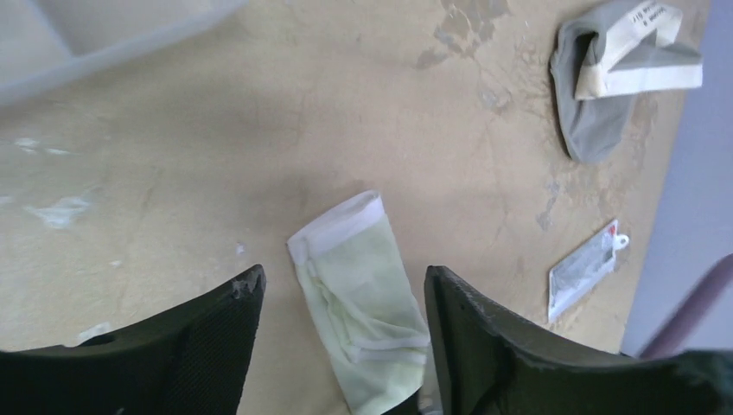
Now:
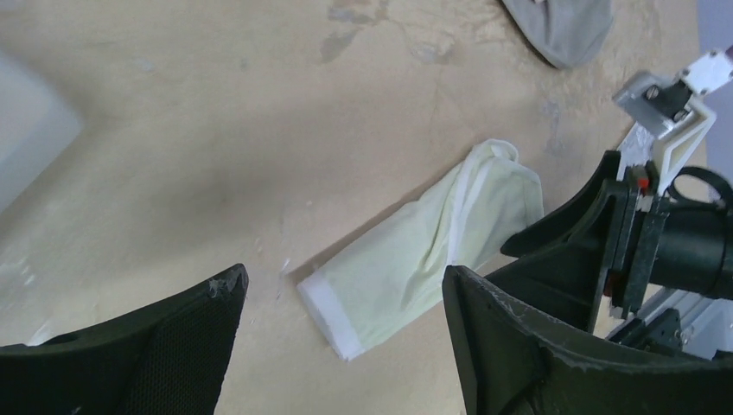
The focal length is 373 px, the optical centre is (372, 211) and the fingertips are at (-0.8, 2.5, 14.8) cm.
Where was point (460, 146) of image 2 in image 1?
[482, 186]
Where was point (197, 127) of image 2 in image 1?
[302, 71]
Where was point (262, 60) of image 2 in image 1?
[373, 42]
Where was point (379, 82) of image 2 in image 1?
[447, 105]
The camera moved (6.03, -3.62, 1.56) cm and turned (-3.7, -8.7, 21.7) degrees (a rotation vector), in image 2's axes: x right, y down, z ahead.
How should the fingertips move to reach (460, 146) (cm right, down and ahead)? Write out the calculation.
Same point in image 1: (482, 186)
Lens distortion: small
With the camera's turn undone = (482, 186) rotated by (3.7, 8.7, -21.7) degrees = (524, 107)
Shift in x = 524 - 460 = 64 px
Pixels from centre = 524 - 372 = 152 px
Depth = (focal length * move right - pixels from centre * move ahead) / shift = (373 * 6.03 - 152 * 1.56) / 64 = (2249.19 - 237.12) / 64 = 2012.07 / 64 = 31.4 cm
Right of the camera = (x - centre x) * depth / focal length = (460 - 372) * 31.4 / 373 = 7.4 cm
Down from the camera = (y - centre y) * depth / focal length = (146 - 211) * 31.4 / 373 = -5.5 cm
Offset = (right, down, depth) - fingertips = (7.4, -5.5, 31.4) - (-0.8, 2.5, 14.8) = (8.2, -8.0, 16.6) cm
Between the fingers? no
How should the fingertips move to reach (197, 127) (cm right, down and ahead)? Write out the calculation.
Same point in image 1: (302, 71)
Lens distortion: small
With the camera's turn undone = (302, 71) rotated by (3.7, 8.7, -21.7) degrees = (306, 73)
Shift in x = 306 - 197 = 109 px
Pixels from centre = 306 - 372 = -66 px
Depth = (focal length * move right - pixels from centre * move ahead) / shift = (373 * 6.03 - (-66) * 1.56) / 109 = (2249.19 - (-102.96)) / 109 = 2352.15 / 109 = 21.6 cm
Right of the camera = (x - centre x) * depth / focal length = (197 - 372) * 21.6 / 373 = -10.1 cm
Down from the camera = (y - centre y) * depth / focal length = (127 - 211) * 21.6 / 373 = -4.9 cm
Offset = (right, down, depth) - fingertips = (-10.1, -4.9, 21.6) - (-0.8, 2.5, 14.8) = (-9.3, -7.4, 6.8) cm
Between the fingers? no
